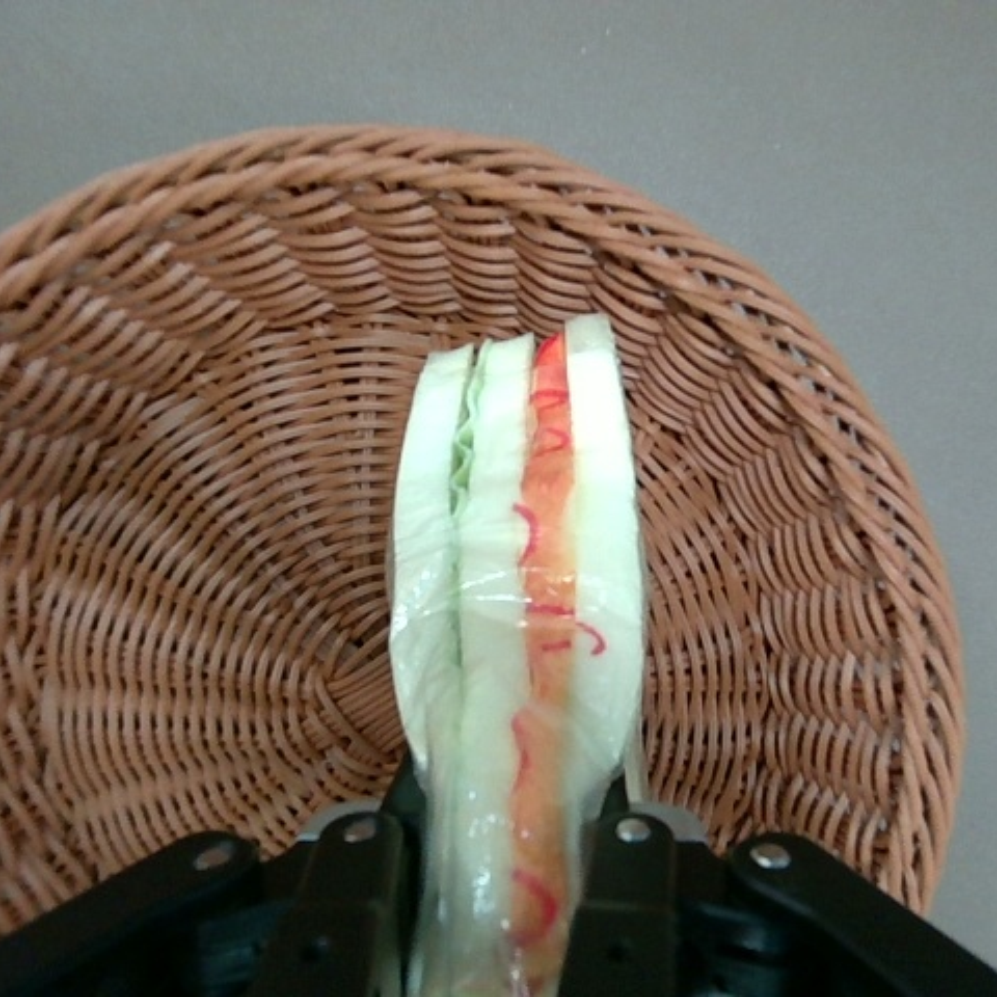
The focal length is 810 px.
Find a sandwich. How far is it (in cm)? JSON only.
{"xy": [522, 603], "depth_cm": 14.7}
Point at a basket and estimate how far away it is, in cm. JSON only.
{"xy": [140, 520], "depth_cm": 23.2}
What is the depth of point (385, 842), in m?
0.114
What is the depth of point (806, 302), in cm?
24.9
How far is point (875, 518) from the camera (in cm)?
19.5
